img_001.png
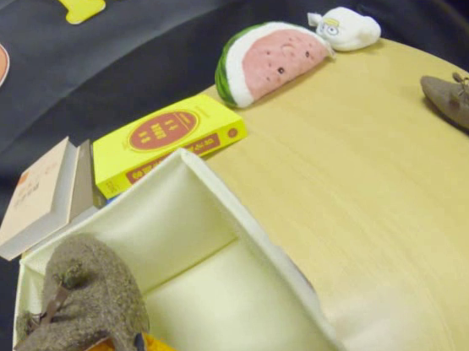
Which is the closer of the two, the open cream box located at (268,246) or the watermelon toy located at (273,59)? the open cream box
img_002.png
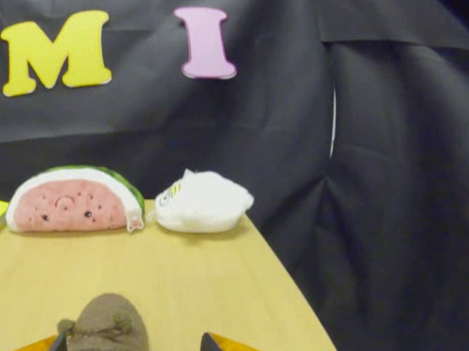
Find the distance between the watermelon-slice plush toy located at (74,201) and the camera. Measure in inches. ~18.5 inches
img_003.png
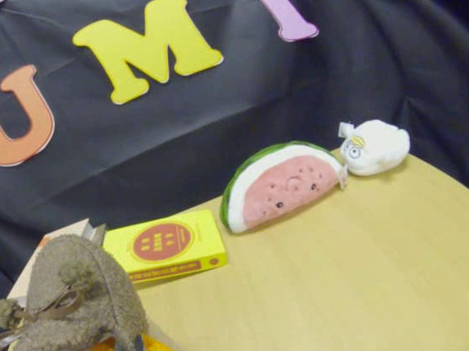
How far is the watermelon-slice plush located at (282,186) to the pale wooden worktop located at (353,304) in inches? ~12.3 inches
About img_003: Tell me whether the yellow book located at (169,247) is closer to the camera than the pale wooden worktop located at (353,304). no
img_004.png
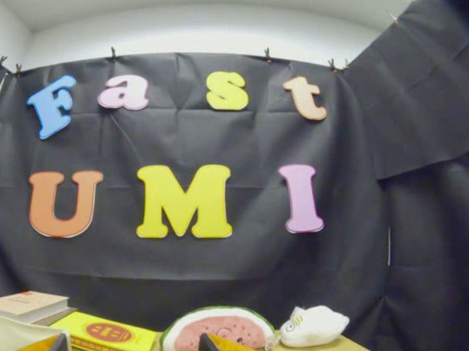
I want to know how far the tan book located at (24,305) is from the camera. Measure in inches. ~20.1 inches
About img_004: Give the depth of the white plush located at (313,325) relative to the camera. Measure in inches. ~24.4 inches
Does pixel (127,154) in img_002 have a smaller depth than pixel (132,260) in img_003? no
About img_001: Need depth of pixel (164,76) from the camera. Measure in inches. ~28.5 inches
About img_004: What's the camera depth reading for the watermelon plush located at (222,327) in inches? ~23.4 inches
